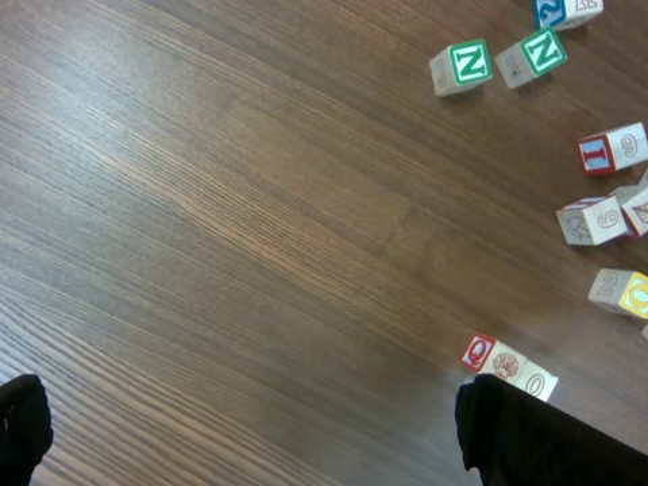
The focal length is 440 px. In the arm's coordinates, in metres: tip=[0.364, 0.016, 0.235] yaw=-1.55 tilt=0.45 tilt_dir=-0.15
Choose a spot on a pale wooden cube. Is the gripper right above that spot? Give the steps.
Pale wooden cube: pixel (627, 292)
Going straight down, the gripper lands at: (232, 282)
Error right in the image ≈ 0.306 m
Error up in the image ≈ -0.004 m
Image right, in the arm's axes = (cos(yaw), sin(yaw)) = (cos(-1.55), sin(-1.55)) = (0.021, -1.000)
Image up, in the arm's axes = (-sin(yaw), cos(yaw)) = (1.000, 0.021)
Move = error right × image right + error up × image up = 0.306 × (0.021, -1.000) + (-0.004) × (1.000, 0.021) = (0.002, -0.306) m
Target = tip + move = (0.364, 0.016) + (0.002, -0.306) = (0.366, -0.290) m
Distance to move = √(0.002² + (-0.306)²) = 0.306 m
Lined up (within 0.02 m)? 0.306 ≥ 0.02, so no
